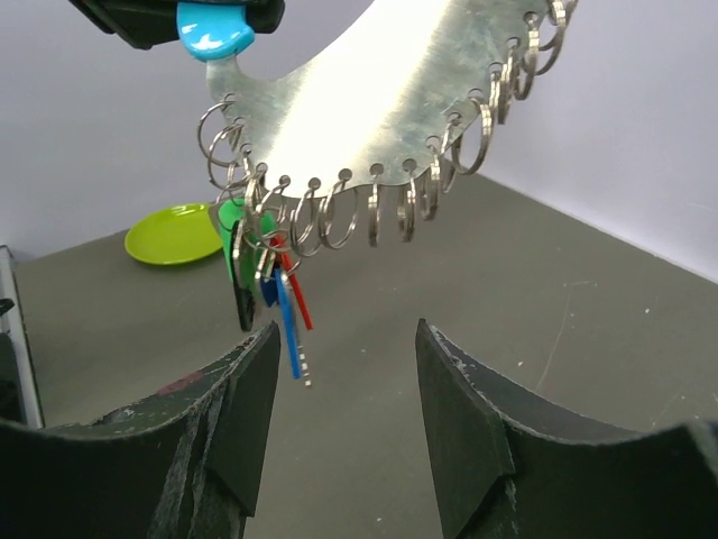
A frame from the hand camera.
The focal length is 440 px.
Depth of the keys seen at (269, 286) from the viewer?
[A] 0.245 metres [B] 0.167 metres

[B]

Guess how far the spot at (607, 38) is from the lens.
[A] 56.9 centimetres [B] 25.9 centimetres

[A]

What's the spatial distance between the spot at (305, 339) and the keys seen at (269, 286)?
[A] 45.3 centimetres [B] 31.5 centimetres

[B]

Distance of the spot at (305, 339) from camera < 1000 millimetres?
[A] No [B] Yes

[B]

